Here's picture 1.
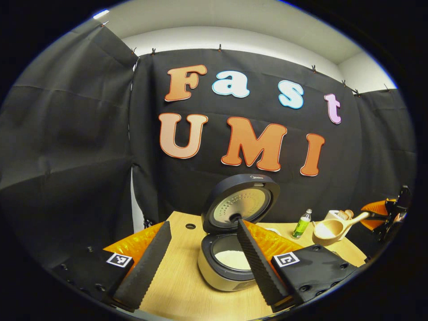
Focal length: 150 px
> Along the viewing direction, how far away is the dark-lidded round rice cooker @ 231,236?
Maybe 42.6 centimeters.
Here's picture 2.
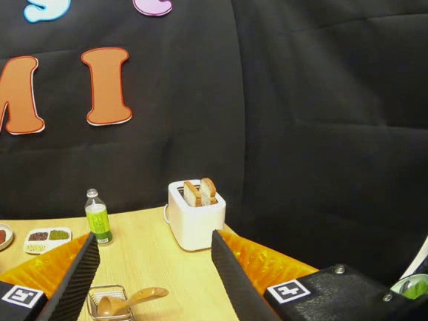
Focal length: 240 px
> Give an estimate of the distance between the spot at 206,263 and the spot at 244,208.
approx 55.8 centimeters
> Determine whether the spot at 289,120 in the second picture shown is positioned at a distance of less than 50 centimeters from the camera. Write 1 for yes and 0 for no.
0
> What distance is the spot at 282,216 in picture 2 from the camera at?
About 92.8 centimeters from the camera.
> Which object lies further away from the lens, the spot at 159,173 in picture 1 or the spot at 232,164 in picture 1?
The spot at 159,173 in picture 1 is the farther one.
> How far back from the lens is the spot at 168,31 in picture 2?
The spot at 168,31 in picture 2 sits about 76.0 centimeters away.
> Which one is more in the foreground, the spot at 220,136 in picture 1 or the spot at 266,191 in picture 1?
That's the spot at 266,191 in picture 1.
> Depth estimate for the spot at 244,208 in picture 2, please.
About 108.5 centimeters.
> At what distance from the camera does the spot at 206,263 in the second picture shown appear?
It's 55.0 centimeters away.
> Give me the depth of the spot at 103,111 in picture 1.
About 60.7 centimeters.
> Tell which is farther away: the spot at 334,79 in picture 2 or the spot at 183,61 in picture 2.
The spot at 183,61 in picture 2, by depth.
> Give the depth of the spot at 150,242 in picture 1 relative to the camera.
Roughly 9.2 centimeters.
